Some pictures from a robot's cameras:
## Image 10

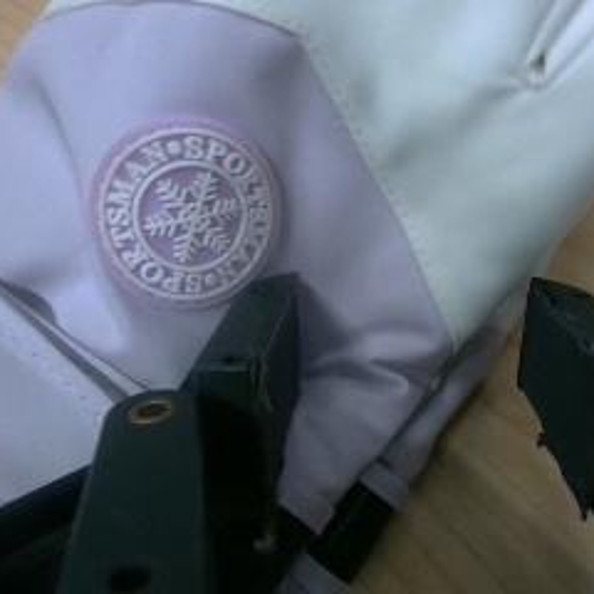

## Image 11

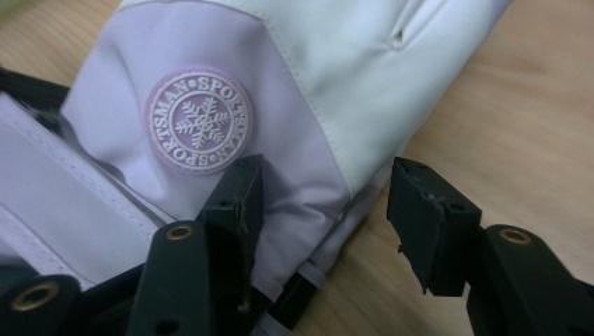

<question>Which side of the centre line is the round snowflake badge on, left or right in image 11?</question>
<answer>left</answer>
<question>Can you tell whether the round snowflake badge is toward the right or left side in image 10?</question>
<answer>left</answer>
